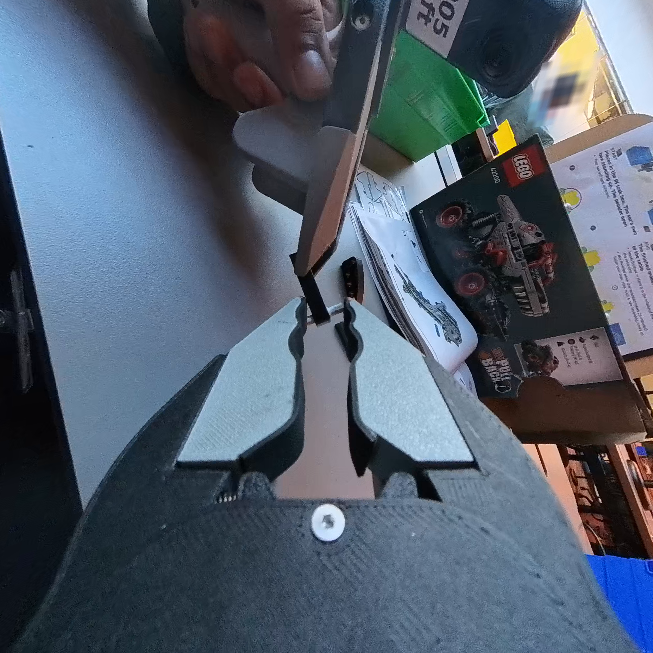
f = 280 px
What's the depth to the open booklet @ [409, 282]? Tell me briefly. Approximately 28.9 cm.
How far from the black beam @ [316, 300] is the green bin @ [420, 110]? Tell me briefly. Looks like 31.9 cm.
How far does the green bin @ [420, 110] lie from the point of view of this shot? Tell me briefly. Roughly 32.7 cm.
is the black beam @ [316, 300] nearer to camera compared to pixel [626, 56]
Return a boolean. True
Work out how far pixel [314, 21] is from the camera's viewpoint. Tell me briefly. Estimated at 12.0 cm.
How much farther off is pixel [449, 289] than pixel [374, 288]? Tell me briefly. Something like 10.3 cm.
